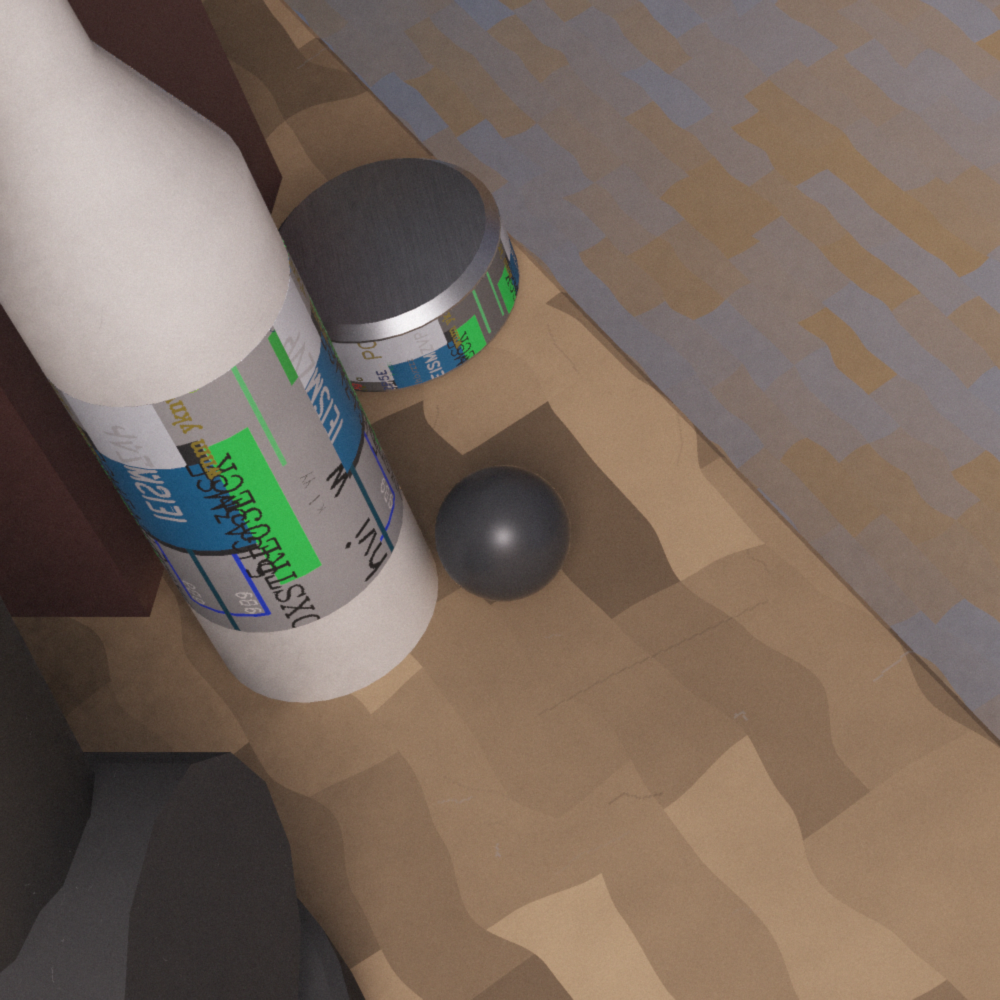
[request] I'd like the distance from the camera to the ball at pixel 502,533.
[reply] 75.1 cm
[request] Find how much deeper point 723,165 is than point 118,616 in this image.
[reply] 135.9 cm
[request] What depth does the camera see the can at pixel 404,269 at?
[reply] 83.5 cm
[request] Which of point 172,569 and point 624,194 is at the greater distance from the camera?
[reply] Point 624,194
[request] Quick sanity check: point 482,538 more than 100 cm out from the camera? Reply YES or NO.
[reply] NO
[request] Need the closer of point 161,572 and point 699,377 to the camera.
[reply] Point 161,572
